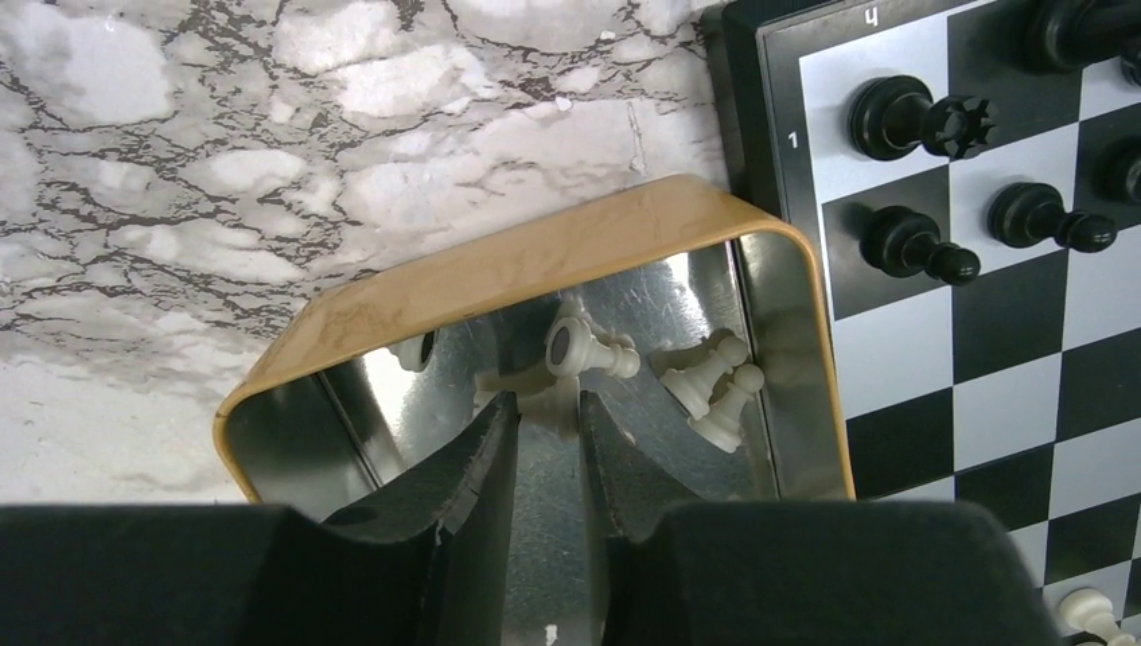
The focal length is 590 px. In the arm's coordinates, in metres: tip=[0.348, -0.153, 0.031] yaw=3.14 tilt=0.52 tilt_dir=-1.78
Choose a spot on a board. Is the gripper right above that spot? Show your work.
Board: pixel (988, 366)
Where the gripper would land: (547, 400)
Gap right in the picture ≈ 0.121 m
Gap up in the picture ≈ 0.005 m
Picture right, in the arm's axes = (cos(yaw), sin(yaw)) = (cos(3.14), sin(3.14)) = (-1.000, 0.002)
Picture up, in the arm's axes = (-sin(yaw), cos(yaw)) = (-0.002, -1.000)
Move = gap right * picture right + gap up * picture up = 0.121 * (-1.000, 0.002) + 0.005 * (-0.002, -1.000) = (-0.121, -0.005) m
New position = tip + move = (0.348, -0.153) + (-0.121, -0.005) = (0.227, -0.158) m
Distance to move = sqrt((-0.121)^2 + (-0.005)^2) = 0.121 m
Lined up (within 0.02 m)? 0.121 >= 0.02, so no
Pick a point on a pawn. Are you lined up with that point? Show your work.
Pawn: pixel (690, 382)
Where the gripper would land: (547, 400)
Gap right in the picture ≈ 0.038 m
Gap up in the picture ≈ 0.004 m
Picture right, in the arm's axes = (cos(yaw), sin(yaw)) = (cos(3.14), sin(3.14)) = (-1.000, 0.002)
Picture up, in the arm's axes = (-sin(yaw), cos(yaw)) = (-0.002, -1.000)
Move = gap right * picture right + gap up * picture up = 0.038 * (-1.000, 0.002) + 0.004 * (-0.002, -1.000) = (-0.038, -0.004) m
New position = tip + move = (0.348, -0.153) + (-0.038, -0.004) = (0.310, -0.157) m
Distance to move = sqrt((-0.038)^2 + (-0.004)^2) = 0.038 m
Lined up (within 0.02 m)? 0.038 >= 0.02, so no
